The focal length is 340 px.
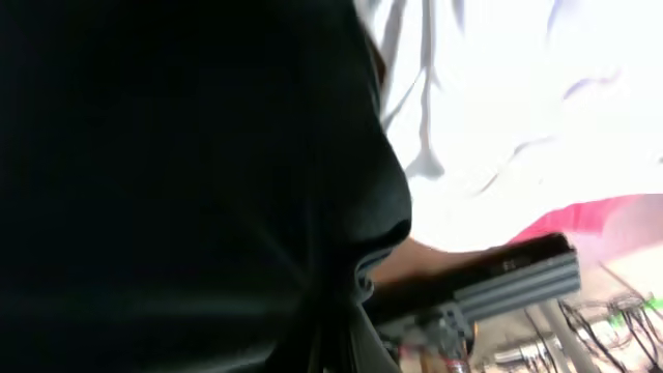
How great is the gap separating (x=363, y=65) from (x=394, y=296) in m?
0.229

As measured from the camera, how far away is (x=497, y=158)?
20.4cm

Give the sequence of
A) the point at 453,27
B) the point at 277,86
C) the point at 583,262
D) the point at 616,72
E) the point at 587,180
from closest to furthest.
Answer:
the point at 453,27
the point at 277,86
the point at 616,72
the point at 587,180
the point at 583,262

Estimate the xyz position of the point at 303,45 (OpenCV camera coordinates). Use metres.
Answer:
(-0.012, -0.064, 0.152)

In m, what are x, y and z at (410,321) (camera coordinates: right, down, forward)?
(0.072, 0.119, 0.292)

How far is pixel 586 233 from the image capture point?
0.267m

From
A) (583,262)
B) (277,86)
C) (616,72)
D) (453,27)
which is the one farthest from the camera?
(583,262)

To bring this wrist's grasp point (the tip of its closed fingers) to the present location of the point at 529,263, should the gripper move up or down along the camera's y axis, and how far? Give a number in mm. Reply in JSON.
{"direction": "down", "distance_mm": 30}

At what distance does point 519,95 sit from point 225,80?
0.148 meters

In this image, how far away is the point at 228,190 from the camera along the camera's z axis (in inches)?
7.40

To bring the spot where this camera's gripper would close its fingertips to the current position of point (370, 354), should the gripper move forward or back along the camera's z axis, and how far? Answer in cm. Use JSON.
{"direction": "back", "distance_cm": 3.5}

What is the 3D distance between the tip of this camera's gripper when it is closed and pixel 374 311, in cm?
23.5

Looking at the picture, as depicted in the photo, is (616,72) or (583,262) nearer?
(616,72)

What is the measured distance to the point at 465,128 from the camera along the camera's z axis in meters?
0.169

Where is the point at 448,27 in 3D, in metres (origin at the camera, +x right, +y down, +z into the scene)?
(0.048, -0.064, 0.135)

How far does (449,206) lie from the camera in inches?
8.82

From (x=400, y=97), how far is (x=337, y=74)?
0.034m

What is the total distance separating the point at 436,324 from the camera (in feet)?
0.939

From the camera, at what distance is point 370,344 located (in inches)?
2.49

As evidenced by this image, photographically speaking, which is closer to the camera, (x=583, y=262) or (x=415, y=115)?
(x=415, y=115)

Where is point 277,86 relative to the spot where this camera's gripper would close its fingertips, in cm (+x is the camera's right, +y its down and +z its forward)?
(-2.5, -8.2, 6.7)

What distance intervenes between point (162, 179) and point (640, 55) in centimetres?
26.9

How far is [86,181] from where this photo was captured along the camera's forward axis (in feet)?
0.591

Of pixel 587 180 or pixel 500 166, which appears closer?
pixel 500 166

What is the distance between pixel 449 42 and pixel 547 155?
12.8cm

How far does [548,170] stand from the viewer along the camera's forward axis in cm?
22.6

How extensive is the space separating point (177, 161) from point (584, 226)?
0.968 ft
